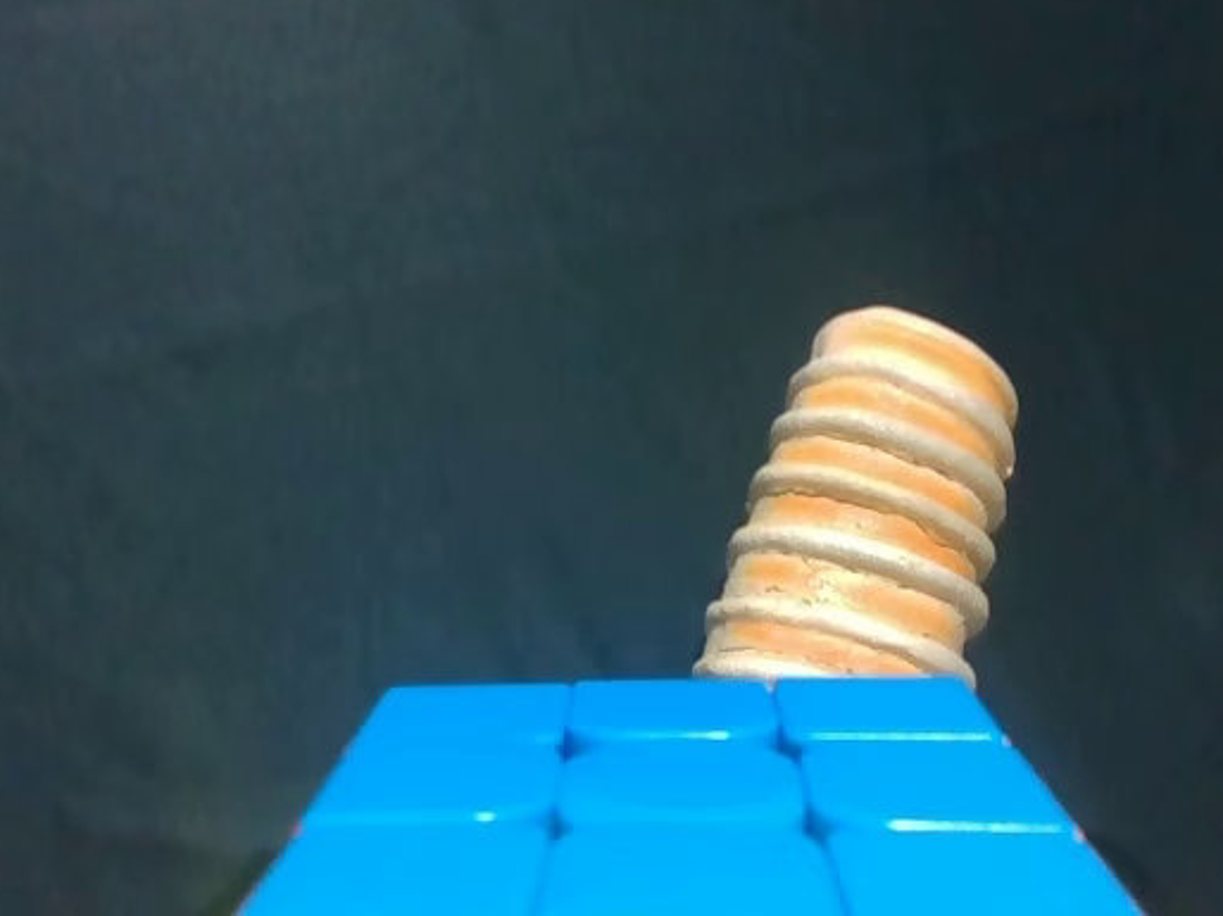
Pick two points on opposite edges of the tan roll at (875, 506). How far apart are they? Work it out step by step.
Physical span ≈ 6.2 cm
Opposite edges: (753, 481), (995, 532)
Span in the image = √((995 - 753)² + (532 - 481)²) = 247 px
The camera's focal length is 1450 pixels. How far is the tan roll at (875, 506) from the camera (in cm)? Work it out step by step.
Distance from the camera = focal length · physical span / span in the image = 1450 · 6.2 / 247 = 36.4 cm
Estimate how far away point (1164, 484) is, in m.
0.409
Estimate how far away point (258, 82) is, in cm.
38.7
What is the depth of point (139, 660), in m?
0.334
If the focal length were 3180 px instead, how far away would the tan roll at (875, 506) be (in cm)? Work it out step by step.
Distance from the camera = focal length · physical span / span in the image = 3180 · 6.2 / 247 = 79.8 cm
